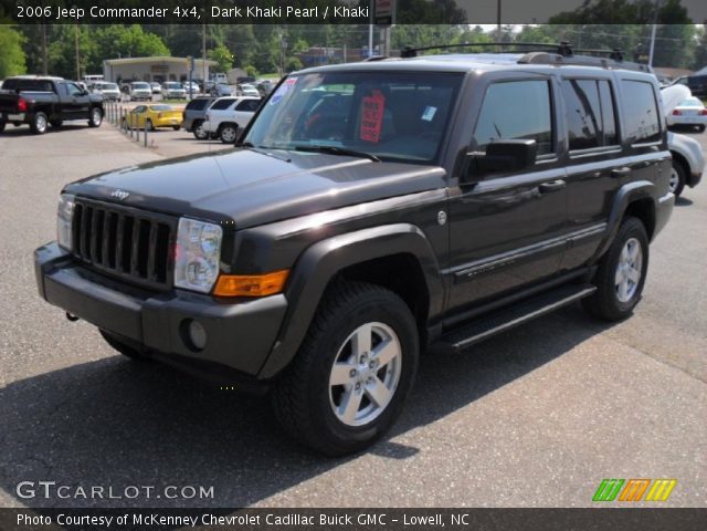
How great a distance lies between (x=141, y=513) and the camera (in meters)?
2.94

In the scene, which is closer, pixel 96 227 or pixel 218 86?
pixel 96 227

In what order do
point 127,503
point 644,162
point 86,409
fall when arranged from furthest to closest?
point 644,162 > point 86,409 > point 127,503

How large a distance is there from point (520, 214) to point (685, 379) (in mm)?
1543

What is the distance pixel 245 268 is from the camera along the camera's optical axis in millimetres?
2961

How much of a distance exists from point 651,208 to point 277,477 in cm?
405

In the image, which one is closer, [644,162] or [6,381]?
[6,381]

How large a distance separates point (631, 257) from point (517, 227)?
1895 mm

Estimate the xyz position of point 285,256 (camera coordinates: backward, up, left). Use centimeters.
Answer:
(-302, 4, 29)

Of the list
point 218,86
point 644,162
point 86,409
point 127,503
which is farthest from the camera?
point 218,86

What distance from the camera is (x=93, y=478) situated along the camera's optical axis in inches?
124

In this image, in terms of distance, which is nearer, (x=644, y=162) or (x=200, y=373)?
(x=200, y=373)

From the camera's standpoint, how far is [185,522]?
290cm

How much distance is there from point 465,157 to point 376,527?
199 cm

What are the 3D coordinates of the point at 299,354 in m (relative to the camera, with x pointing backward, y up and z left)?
(-3.17, -0.40, 0.24)

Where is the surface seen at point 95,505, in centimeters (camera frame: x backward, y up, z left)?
(-298, -100, 108)

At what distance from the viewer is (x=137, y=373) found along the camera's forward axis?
14.2ft

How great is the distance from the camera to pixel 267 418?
3809 millimetres

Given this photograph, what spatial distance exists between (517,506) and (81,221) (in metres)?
2.53

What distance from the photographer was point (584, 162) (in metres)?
4.81

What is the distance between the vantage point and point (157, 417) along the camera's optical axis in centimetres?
376

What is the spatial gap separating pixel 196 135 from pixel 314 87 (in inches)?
924

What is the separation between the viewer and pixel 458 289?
3.87 metres
